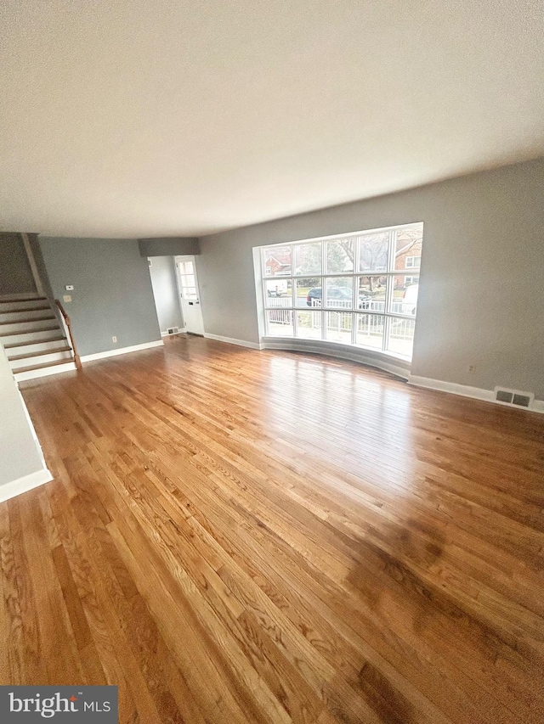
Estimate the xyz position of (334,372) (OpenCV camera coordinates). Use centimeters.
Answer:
(101, 17, 434)

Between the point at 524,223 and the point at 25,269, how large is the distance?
819cm

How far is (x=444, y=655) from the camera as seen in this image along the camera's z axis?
110cm

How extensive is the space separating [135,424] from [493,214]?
14.5ft

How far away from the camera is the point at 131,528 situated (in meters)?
1.76

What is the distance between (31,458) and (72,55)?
254cm

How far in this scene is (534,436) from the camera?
2.48m

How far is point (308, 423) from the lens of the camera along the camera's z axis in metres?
2.88

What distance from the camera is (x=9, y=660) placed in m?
1.14

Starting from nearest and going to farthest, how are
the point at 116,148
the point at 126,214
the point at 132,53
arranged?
1. the point at 132,53
2. the point at 116,148
3. the point at 126,214

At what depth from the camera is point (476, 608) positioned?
4.11 ft

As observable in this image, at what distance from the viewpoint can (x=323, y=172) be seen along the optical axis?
2.50 metres

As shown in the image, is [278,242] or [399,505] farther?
[278,242]

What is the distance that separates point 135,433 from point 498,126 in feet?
12.8

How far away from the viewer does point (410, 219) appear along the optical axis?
3.34m

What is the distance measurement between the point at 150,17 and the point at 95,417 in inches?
136

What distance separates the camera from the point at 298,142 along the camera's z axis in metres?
1.86

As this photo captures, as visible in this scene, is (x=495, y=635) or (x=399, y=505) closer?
(x=495, y=635)

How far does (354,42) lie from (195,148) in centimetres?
117

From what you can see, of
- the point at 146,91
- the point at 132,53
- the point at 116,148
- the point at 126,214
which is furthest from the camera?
the point at 126,214

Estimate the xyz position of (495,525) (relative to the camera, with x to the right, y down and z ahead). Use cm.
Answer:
(139, 102, 166)

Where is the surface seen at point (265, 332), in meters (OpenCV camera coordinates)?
(-0.14, -0.66, 5.96)

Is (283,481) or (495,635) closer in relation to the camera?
(495,635)
